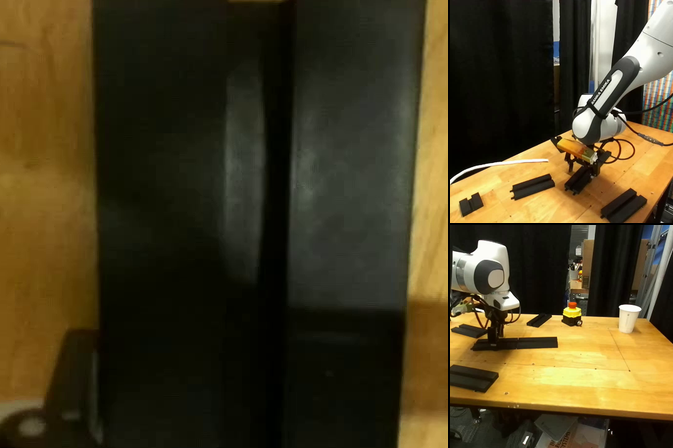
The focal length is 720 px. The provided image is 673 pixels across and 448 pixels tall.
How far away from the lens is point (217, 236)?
14.2 cm

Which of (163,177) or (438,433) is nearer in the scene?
(163,177)

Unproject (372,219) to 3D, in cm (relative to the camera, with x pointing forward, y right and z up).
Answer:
(14.7, 2.9, 0.1)

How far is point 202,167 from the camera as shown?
139 millimetres

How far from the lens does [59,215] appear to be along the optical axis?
0.493 ft

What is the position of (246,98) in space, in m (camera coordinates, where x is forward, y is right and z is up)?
(0.148, 0.004, 0.025)

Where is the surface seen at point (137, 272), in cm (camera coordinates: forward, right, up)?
(14.1, -1.7, -1.0)

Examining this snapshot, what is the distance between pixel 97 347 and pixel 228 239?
35 millimetres

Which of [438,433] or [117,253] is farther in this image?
[438,433]

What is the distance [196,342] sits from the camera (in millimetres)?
144

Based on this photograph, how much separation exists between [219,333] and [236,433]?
0.026 meters

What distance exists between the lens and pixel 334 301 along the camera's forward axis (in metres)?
0.148

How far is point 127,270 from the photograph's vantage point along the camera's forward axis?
14.1cm

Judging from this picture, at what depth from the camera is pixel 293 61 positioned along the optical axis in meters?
0.141

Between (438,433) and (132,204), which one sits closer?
(132,204)

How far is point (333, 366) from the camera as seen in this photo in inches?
5.92

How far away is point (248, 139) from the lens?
14.8 cm

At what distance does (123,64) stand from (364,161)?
0.165 feet

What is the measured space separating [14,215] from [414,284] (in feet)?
0.295

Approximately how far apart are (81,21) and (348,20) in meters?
0.052

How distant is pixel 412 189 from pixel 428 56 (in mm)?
31
